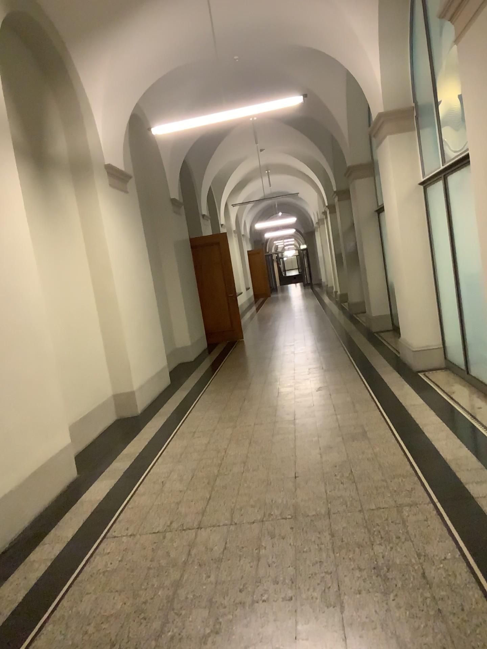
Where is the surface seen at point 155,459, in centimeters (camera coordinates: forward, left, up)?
(463, 77, -117)

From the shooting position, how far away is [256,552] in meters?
2.91

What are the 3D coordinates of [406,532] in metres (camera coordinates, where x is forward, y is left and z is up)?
(2.89, -0.86, -1.12)

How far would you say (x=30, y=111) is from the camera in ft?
15.4

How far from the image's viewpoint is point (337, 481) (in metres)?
3.66

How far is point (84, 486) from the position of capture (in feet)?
14.0

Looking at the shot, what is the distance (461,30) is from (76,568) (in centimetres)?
404

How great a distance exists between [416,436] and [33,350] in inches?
121

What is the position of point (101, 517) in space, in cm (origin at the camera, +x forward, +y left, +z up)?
(368, 97, -133)

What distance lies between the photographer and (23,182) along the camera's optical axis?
4340 mm

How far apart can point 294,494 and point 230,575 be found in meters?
0.93

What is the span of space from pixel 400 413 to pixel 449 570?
2.41 meters

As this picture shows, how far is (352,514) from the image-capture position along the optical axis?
3.17 metres

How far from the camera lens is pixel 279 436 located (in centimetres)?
474

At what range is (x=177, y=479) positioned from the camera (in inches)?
162

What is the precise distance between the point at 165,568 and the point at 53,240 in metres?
3.13

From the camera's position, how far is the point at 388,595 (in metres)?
2.39
